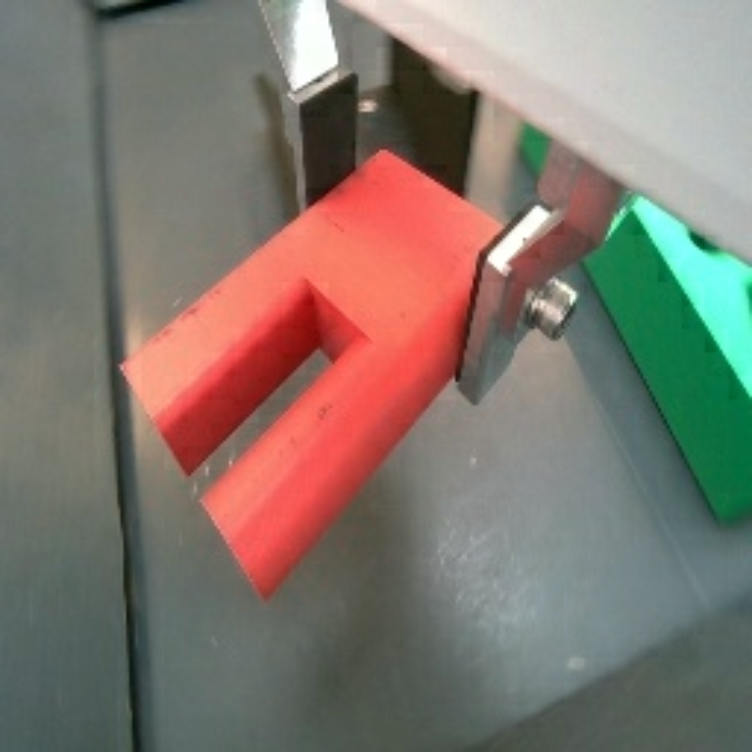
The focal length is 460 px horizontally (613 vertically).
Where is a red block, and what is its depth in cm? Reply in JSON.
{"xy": [377, 274], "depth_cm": 14.0}
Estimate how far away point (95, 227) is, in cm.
29.3
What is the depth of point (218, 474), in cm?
23.8
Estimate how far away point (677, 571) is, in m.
0.214
